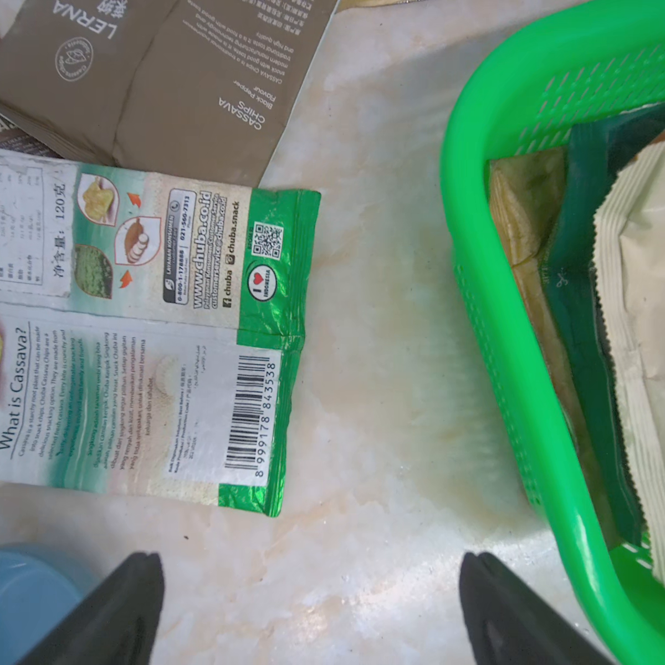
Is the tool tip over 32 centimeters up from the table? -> no
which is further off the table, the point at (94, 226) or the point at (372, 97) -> the point at (94, 226)
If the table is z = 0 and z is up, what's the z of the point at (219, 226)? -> 2.5 centimeters
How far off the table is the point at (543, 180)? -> 4.0 centimeters
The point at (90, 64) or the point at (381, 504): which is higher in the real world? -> the point at (90, 64)
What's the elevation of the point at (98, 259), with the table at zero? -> 2.3 centimeters
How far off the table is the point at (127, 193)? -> 2.8 centimeters
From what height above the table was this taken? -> 23.1 centimeters
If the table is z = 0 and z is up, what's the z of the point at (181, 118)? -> 2.4 centimeters
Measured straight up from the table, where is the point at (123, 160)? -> 2.2 centimeters
